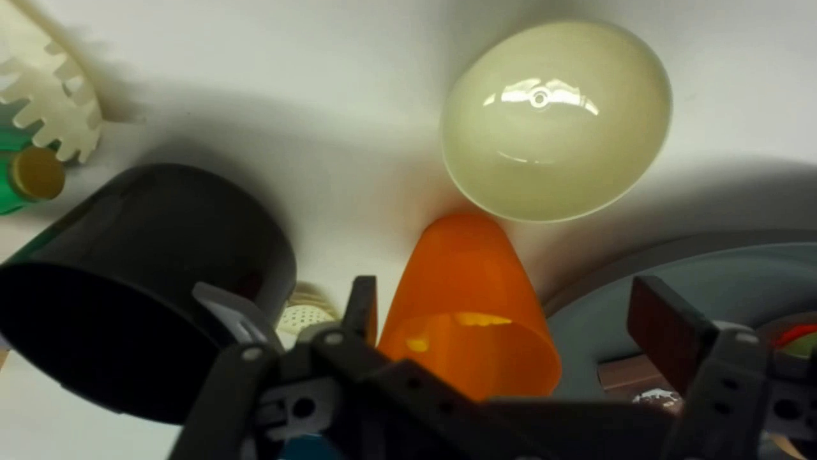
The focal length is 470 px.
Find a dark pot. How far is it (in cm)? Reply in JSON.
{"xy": [175, 223], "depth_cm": 19.7}
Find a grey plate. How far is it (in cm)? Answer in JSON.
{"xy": [578, 342], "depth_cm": 28.9}
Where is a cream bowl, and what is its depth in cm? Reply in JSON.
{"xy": [554, 121], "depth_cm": 19.1}
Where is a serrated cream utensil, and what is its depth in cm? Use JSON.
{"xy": [50, 84], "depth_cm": 20.9}
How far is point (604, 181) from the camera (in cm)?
19.0
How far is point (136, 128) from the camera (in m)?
0.231
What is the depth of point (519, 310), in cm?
19.0
